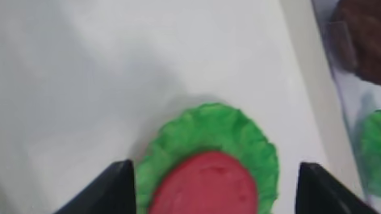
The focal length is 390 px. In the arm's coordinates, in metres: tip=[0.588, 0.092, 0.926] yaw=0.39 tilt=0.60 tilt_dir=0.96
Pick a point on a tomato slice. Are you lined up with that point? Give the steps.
Tomato slice: pixel (203, 213)
Going straight down, the gripper lands at: (99, 121)
Gap right in the picture ≈ 0.060 m
Gap up in the picture ≈ -0.062 m
Picture right, in the arm's axes = (cos(yaw), sin(yaw)) = (cos(0.39), sin(0.39)) = (0.925, 0.380)
Picture up, in the arm's axes = (-sin(yaw), cos(yaw)) = (-0.380, 0.925)
Move = gap right × picture right + gap up × picture up = 0.060 × (0.925, 0.380) + (-0.062) × (-0.380, 0.925) = (0.079, -0.035) m
Goal = tip + move = (0.588, 0.092) + (0.079, -0.035) = (0.667, 0.057) m
Distance to move = √(0.079² + (-0.035)²) = 0.086 m
Lined up (within 0.02 m)? 0.086 ≥ 0.02, so no
